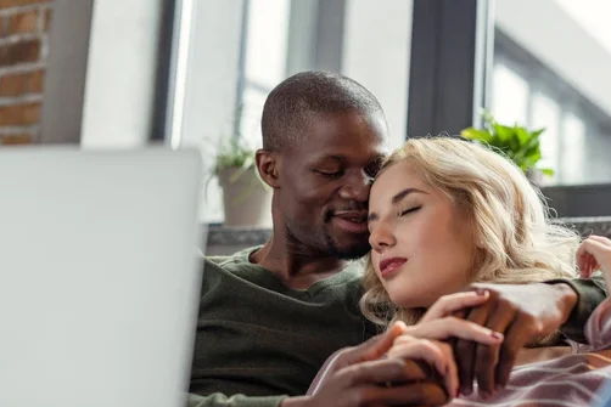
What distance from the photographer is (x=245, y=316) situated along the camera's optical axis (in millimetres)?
1504

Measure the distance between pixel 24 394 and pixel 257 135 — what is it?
190cm

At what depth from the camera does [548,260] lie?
1.33m

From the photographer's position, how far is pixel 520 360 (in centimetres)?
120

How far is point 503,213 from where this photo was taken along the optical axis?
1343 millimetres

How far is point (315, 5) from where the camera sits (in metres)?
2.97

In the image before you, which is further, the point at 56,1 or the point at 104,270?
the point at 56,1

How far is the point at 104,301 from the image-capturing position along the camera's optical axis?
726mm

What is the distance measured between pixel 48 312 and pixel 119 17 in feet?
6.69

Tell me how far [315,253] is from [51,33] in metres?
1.32

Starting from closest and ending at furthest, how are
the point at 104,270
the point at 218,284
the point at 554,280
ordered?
the point at 104,270, the point at 554,280, the point at 218,284

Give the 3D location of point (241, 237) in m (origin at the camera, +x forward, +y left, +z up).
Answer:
(2.27, 0.15, -0.08)

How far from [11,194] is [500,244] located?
721mm

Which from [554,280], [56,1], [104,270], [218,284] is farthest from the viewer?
[56,1]

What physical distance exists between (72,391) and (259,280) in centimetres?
88

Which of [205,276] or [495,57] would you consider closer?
[205,276]

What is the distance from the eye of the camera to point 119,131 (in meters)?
2.64

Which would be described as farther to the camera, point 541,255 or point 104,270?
point 541,255

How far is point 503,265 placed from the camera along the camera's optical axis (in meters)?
1.29

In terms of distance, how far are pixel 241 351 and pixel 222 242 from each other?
875 mm

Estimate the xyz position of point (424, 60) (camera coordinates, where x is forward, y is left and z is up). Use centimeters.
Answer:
(232, -29, 35)

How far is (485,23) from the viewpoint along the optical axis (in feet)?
7.61

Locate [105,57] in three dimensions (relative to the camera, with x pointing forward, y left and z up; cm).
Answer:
(260, 54, 40)
